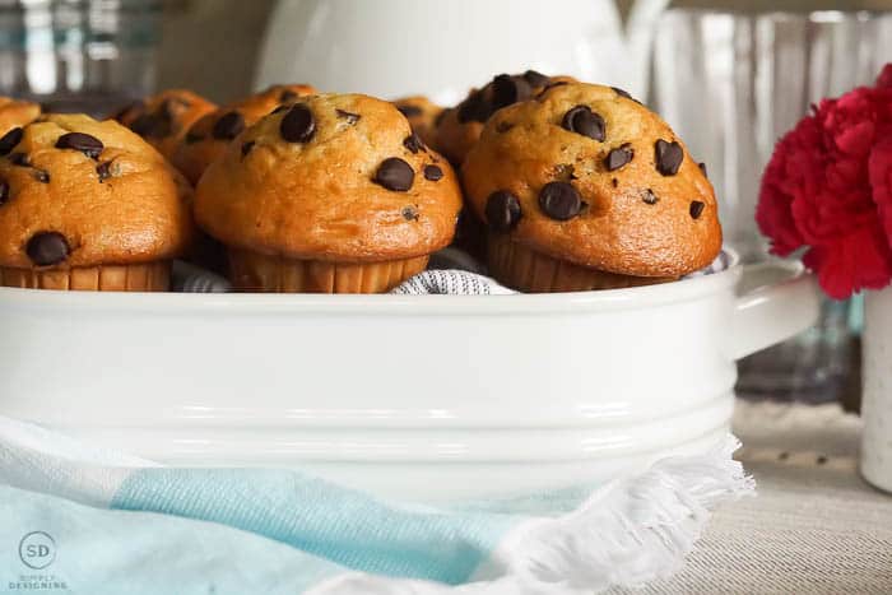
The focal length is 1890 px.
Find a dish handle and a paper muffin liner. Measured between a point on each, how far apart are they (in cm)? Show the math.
Dish handle: at (772, 305), depth ≈ 58.7 cm
Paper muffin liner: at (316, 274), depth ≈ 53.7 cm
Difference in the image plane ≈ 13.9 cm
Depth difference = 58.7 − 53.7 = 5.0 cm
Straight-line distance = √(difference in the image plane² + depth difference²) = √(13.9² + 5.0²) = 14.8 cm
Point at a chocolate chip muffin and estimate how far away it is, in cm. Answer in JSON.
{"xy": [328, 199], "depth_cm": 52.6}
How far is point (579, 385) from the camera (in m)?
0.516
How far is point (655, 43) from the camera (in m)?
0.767
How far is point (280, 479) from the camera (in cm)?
49.2
